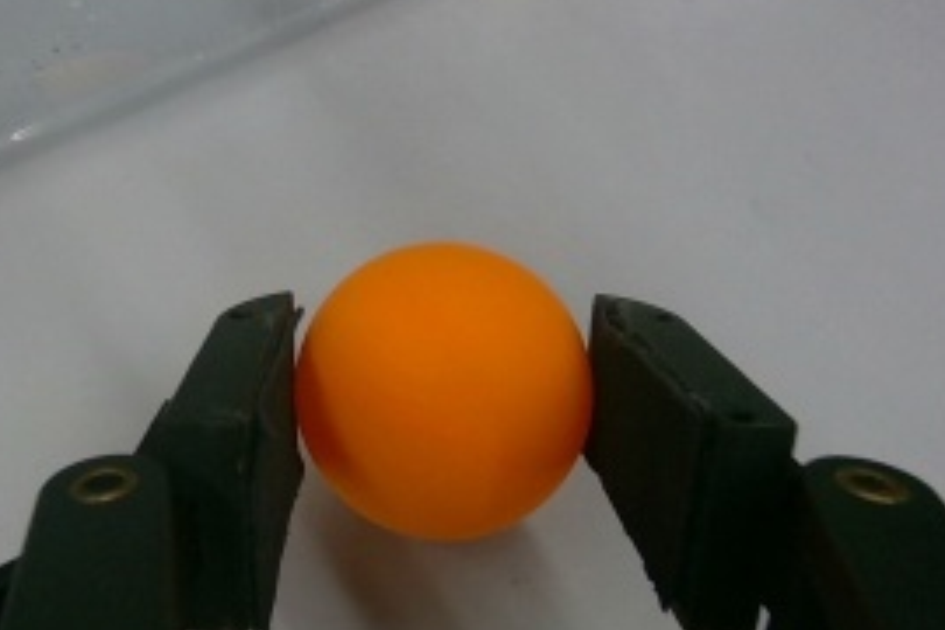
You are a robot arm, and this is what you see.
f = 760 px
- the orange printed ping-pong ball @ (439, 372) camera depth (millimetres): 73
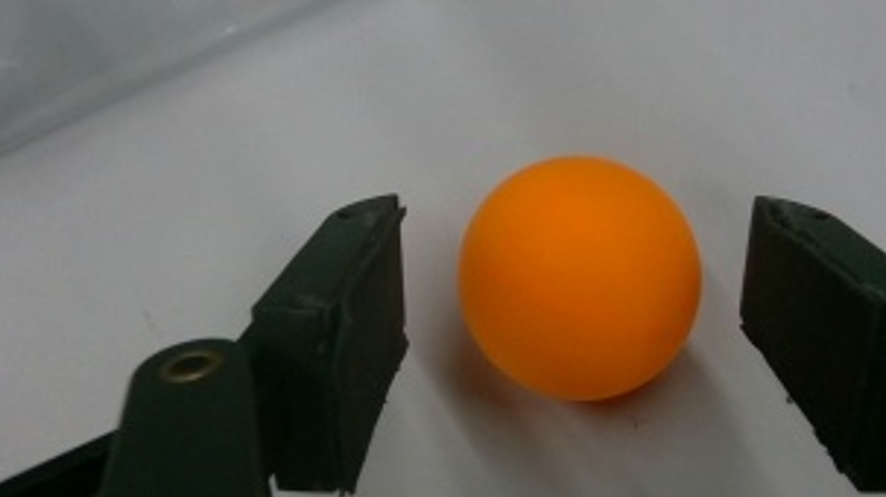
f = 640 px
- the orange printed ping-pong ball @ (580, 255) camera depth (millimetres): 88
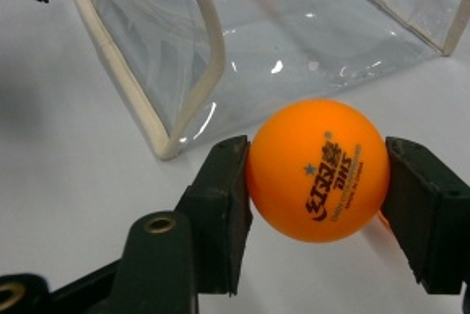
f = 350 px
- the orange printed ping-pong ball @ (317, 158) camera depth (millimetres): 67
